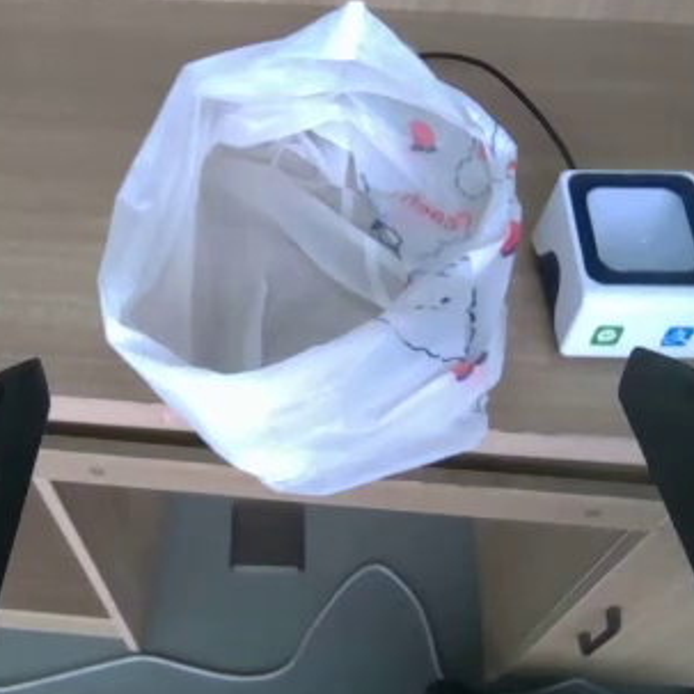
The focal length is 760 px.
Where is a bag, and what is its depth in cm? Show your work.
Position in the image: (310, 253)
Edges: (160, 115), (484, 398)
Span in the image = sqrt((484 - 160)^2 + (398 - 115)^2) = 430 px
Real span ≈ 27.1 cm
Distance = focal length * real span / span in the image = 760 * 27.1 / 430 = 47.9 cm
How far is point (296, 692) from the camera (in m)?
1.046
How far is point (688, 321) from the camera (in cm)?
46.7
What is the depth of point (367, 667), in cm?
106.6
